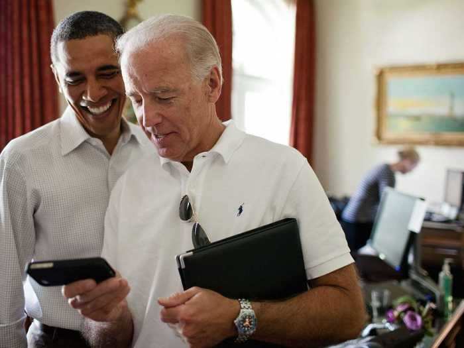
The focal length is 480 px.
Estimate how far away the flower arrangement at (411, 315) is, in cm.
233.0
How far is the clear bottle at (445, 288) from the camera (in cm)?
258.0
